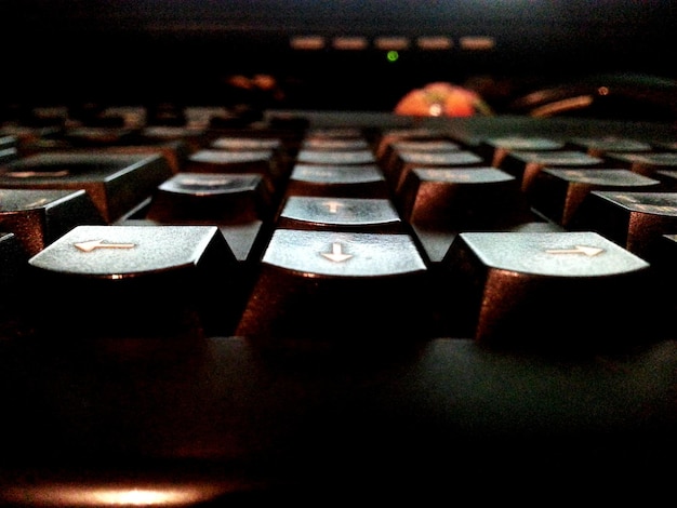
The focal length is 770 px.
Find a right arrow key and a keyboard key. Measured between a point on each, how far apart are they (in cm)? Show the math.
Right arrow key: pixel (546, 290), depth ≈ 6.6 cm
Keyboard key: pixel (136, 282), depth ≈ 6.6 cm
Gap in the image plane ≈ 3.5 cm
Depth gap = 6.6 − 6.6 = 0.0 cm
Straight-line distance = √(gap in the image plane² + depth gap²) = √(3.5² + 0.0²) = 3.5 cm
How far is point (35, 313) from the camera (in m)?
0.07
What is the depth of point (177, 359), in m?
0.07
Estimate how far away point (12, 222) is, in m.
0.08
